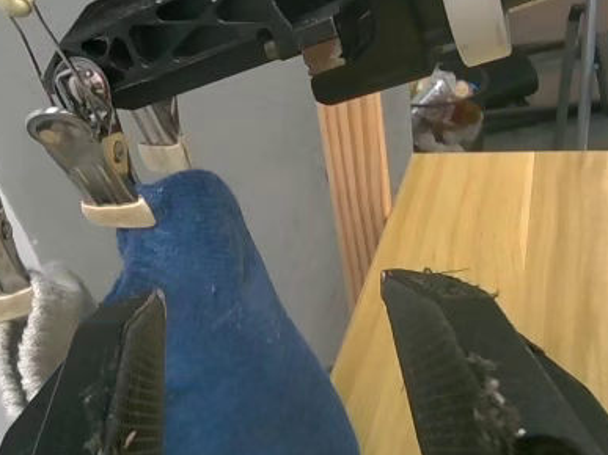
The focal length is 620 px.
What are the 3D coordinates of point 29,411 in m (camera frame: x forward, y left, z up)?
(0.068, 0.032, -0.021)

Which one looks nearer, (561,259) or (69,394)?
(69,394)

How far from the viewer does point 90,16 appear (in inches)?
5.99

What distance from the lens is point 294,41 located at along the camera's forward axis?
0.154 m

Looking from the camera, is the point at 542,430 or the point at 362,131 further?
the point at 362,131

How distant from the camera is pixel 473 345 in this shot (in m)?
0.077

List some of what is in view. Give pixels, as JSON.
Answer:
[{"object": "blue sock", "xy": [230, 382]}, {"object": "light grey sock", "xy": [33, 334]}]

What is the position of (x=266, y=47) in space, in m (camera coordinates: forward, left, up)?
(0.155, 0.009, 0.044)

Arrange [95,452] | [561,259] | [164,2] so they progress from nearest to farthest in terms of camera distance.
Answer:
[95,452], [164,2], [561,259]

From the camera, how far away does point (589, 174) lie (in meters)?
0.485

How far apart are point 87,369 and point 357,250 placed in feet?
1.409

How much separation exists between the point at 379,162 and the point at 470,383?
0.389 m

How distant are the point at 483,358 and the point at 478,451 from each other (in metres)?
0.011

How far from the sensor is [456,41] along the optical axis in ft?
0.513

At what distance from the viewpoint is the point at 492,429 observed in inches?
2.73

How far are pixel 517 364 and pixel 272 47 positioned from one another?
106 millimetres

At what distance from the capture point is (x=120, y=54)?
6.11 inches

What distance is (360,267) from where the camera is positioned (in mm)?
506
